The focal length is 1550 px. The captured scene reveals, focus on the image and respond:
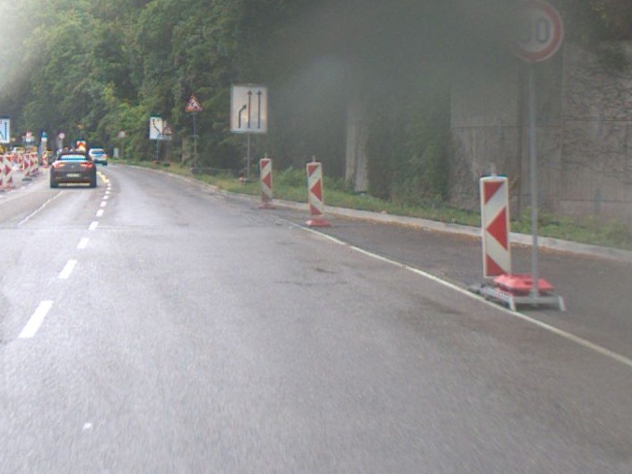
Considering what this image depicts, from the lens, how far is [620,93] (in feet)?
101

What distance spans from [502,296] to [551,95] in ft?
65.0

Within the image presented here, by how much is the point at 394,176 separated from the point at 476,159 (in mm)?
14261

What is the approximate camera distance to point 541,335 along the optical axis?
13.6 m

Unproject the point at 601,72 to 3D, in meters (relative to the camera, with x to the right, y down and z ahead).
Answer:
(5.66, -3.11, 30.93)

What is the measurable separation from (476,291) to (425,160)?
96.9 feet

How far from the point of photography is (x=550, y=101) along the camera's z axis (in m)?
35.7

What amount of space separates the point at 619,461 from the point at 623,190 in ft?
75.9

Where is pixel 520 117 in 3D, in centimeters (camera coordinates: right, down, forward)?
(472, -265, 3604)

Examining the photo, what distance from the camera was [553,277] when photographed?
19618 millimetres

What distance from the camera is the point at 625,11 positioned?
34.6 m

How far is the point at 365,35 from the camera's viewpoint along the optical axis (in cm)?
6356

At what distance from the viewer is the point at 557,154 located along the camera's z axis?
35.7m

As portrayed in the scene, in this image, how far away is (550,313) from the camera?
15.4 metres

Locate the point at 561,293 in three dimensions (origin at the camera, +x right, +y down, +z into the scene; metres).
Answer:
(2.73, 0.59, 17.51)

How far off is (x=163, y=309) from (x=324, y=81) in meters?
55.4

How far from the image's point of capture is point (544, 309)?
53.8 ft
